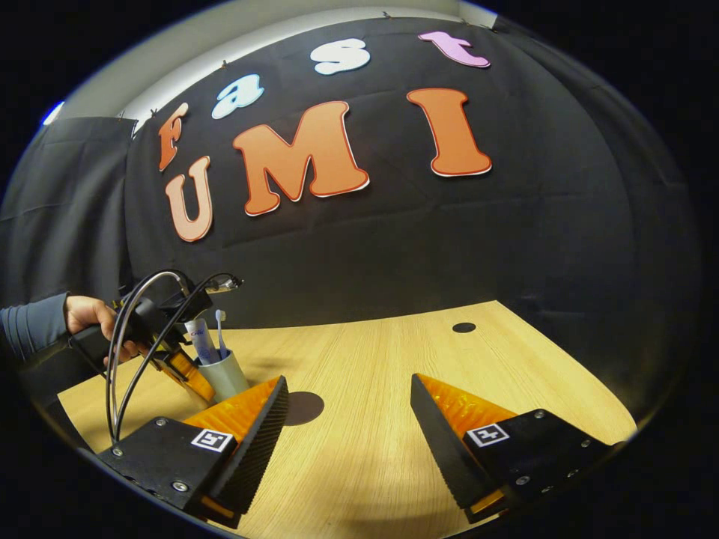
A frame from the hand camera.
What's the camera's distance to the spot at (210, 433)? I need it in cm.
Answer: roughly 5.8 centimetres
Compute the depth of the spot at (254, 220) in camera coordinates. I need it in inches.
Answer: roughly 25.8 inches
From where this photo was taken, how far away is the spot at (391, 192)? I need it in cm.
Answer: roughly 55.6 centimetres
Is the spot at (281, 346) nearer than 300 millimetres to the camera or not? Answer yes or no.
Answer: no
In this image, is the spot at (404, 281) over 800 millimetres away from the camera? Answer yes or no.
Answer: no
